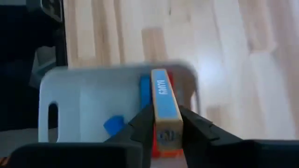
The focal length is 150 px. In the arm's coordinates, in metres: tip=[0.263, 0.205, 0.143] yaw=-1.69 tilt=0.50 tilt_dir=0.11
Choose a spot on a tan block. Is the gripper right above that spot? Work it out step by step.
Tan block: at (166, 112)
Where the gripper would land: (167, 109)
Error right in the image ~ 0.001 m
Error up in the image ~ 0.000 m
Image right, in the arm's axes = (cos(yaw), sin(yaw)) = (cos(-1.69), sin(-1.69)) = (-0.119, -0.993)
Image up, in the arm's axes = (-sin(yaw), cos(yaw)) = (0.993, -0.119)
Move = error right * image right + error up * image up = 0.001 * (-0.119, -0.993) + 0.000 * (0.993, -0.119) = (0.000, -0.001) m
Goal = tip + move = (0.263, 0.205) + (0.000, -0.001) = (0.263, 0.204) m
Distance to move = sqrt(0.000**2 + (-0.001)**2) = 0.001 m
Lined up (within 0.02 m)? 0.001 < 0.02, so yes
